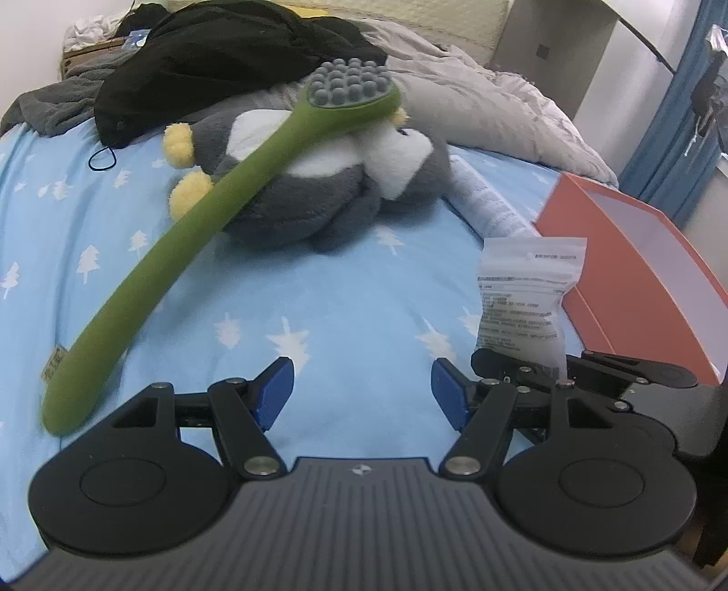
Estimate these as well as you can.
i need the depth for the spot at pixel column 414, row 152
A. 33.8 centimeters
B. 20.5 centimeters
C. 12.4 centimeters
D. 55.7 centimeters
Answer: A. 33.8 centimeters
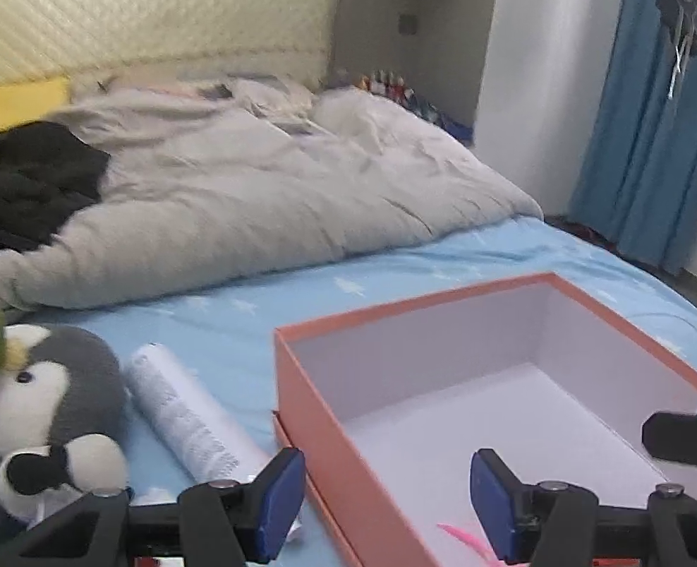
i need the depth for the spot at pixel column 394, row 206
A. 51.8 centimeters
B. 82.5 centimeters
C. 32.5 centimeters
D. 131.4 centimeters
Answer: B. 82.5 centimeters
